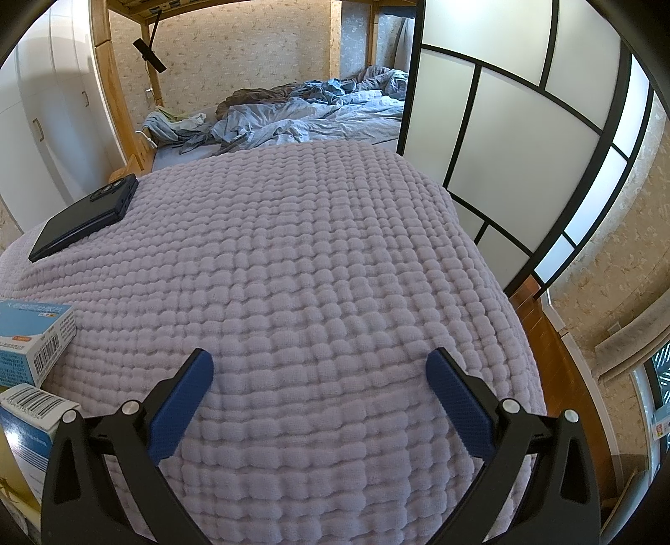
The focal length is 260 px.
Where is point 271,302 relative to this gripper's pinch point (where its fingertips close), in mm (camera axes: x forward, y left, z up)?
(1, 27, 26)

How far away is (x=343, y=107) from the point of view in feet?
4.18

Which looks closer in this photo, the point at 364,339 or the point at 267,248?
the point at 364,339

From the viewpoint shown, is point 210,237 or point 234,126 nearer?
point 210,237

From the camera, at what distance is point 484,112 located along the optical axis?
576 millimetres

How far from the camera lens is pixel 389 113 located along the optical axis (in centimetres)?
123.7

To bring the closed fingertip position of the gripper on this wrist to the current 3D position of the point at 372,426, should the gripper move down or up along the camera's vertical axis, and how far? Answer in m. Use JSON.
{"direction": "down", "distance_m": 0.023}

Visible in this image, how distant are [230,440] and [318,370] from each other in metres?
0.05

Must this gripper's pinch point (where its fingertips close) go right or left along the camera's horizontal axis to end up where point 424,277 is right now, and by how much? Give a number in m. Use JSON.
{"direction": "right", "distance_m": 0.056}

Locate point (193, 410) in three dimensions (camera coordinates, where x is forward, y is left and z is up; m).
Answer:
(0.082, 0.050, -0.050)

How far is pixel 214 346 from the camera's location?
115 mm

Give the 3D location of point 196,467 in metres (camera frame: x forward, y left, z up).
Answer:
(0.081, 0.055, -0.081)

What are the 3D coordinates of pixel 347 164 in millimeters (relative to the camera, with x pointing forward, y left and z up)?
(207, -22, 102)

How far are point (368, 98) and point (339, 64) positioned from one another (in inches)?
40.65

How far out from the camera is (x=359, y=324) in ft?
0.40

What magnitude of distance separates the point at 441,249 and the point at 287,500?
0.16m

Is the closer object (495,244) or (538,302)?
(495,244)

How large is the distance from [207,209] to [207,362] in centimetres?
12.1

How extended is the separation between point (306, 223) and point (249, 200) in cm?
5.2

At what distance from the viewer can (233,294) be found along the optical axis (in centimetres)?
13.3

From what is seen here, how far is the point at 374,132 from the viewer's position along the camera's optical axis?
107.0 cm

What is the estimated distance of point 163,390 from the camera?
0.239ft

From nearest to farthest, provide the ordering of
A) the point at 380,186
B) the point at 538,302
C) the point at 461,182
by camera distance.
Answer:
the point at 380,186 < the point at 461,182 < the point at 538,302

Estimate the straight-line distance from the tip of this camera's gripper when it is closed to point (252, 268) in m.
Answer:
0.06

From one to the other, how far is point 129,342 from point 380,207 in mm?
183

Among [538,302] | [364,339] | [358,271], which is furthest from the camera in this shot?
[538,302]

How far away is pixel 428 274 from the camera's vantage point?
0.454ft
